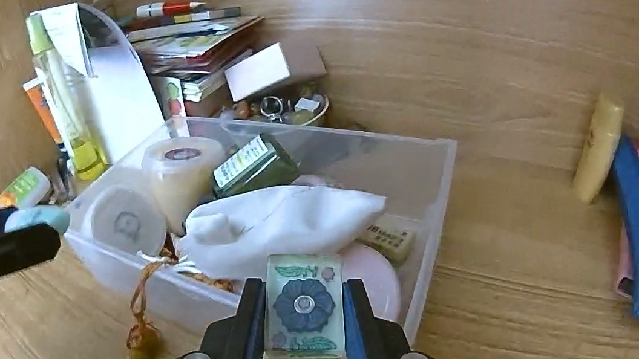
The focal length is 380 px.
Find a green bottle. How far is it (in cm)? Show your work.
Pixel: (255, 164)
Edges: (214, 171), (290, 156)
Size in the image = √((290 - 214)² + (171 - 156)²) = 77 px
Actual size ≈ 5.4 cm
Distance from the camera = focal length · actual size / size in the image = 380 · 5.4 / 77 = 26.6 cm
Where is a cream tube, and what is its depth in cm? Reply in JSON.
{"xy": [597, 149], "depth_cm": 24.1}
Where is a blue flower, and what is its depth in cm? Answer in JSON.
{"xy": [305, 306], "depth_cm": 11.7}
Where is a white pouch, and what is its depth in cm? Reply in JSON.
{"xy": [282, 228], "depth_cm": 17.1}
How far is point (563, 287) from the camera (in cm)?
21.9
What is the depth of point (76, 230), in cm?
24.6
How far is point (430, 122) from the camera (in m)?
0.358
